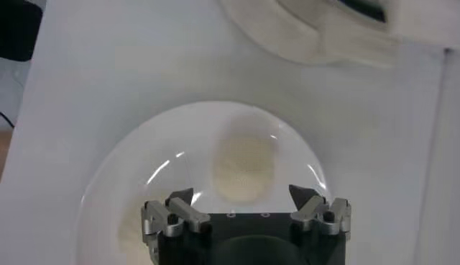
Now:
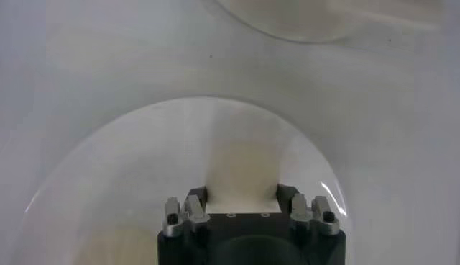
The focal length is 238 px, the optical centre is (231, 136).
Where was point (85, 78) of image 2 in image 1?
[131, 81]
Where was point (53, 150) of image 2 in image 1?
[103, 135]
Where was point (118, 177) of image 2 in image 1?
[153, 159]
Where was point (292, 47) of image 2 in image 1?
[291, 66]
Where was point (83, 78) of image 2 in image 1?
[129, 81]
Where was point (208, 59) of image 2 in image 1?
[226, 72]
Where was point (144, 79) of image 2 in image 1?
[176, 84]
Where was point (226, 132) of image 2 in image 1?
[237, 129]
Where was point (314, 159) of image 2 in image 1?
[304, 155]
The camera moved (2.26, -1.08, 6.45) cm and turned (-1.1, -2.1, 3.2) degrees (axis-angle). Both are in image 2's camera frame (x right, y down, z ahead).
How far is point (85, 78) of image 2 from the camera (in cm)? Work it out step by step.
Match in image 1: (131, 81)
Lens distortion: small
With the camera's turn undone = (131, 81) rotated by (1.1, 2.1, -3.2) degrees = (138, 82)
Parallax in x = 138 - 85 = 53 px
Pixels from centre = 138 - 231 = -93 px
Depth = (focal length × move right - pixels from centre × move ahead) / parallax = (238 × 2.26 - (-93) × 6.45) / 53 = (537.88 - (-599.85)) / 53 = 1137.73 / 53 = 21.5 cm
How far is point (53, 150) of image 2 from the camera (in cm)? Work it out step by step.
Match in image 1: (103, 135)
Lens distortion: small
With the camera's turn undone = (103, 135) rotated by (1.1, 2.1, -3.2) degrees = (114, 137)
Parallax in x = 114 - 53 = 61 px
Pixels from centre = 114 - 231 = -117 px
Depth = (focal length × move right - pixels from centre × move ahead) / parallax = (238 × 2.26 - (-117) × 6.45) / 61 = (537.88 - (-754.65)) / 61 = 1292.53 / 61 = 21.2 cm
